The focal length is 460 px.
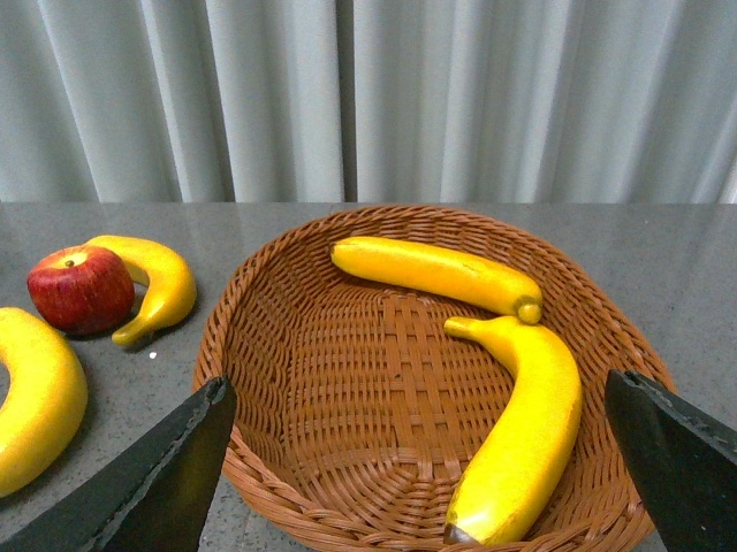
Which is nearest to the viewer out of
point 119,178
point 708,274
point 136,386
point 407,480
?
point 407,480

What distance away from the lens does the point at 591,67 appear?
22.80 inches

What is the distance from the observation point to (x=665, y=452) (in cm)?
8.3

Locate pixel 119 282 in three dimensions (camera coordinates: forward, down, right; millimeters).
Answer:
(367, 1, -201)

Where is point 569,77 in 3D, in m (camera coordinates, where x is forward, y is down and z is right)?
(0.571, -0.257, 0.251)

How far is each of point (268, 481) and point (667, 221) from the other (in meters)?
0.601

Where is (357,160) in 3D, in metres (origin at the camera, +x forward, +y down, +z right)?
(0.630, -0.167, -0.016)

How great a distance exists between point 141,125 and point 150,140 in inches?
0.91

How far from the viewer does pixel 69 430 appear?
27.2cm

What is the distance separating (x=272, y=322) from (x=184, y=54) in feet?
1.359

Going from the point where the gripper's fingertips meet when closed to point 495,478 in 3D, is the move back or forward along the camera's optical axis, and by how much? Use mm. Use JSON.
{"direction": "forward", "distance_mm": 104}

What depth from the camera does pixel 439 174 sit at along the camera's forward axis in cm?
65.4

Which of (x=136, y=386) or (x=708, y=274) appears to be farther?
(x=708, y=274)

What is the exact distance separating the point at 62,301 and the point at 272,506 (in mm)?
267

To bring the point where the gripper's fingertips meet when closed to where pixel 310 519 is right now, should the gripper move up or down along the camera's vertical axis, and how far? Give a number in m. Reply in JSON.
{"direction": "down", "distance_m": 0.063}

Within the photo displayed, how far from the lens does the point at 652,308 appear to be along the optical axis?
0.408m

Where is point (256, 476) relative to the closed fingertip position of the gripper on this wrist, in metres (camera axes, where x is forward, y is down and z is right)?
(0.082, 0.056, -0.053)

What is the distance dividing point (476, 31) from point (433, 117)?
0.114m

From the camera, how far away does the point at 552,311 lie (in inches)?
13.19

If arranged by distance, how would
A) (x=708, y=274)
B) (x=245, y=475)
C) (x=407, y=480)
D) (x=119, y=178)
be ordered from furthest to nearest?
(x=119, y=178) → (x=708, y=274) → (x=407, y=480) → (x=245, y=475)

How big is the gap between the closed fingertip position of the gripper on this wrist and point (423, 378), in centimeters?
22.2

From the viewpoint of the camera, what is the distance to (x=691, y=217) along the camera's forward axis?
1.937ft

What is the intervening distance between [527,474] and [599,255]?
35.9 cm

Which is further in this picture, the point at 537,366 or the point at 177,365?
the point at 177,365

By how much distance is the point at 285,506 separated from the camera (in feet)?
0.551

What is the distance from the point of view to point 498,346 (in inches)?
12.32

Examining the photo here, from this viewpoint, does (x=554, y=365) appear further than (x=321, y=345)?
No
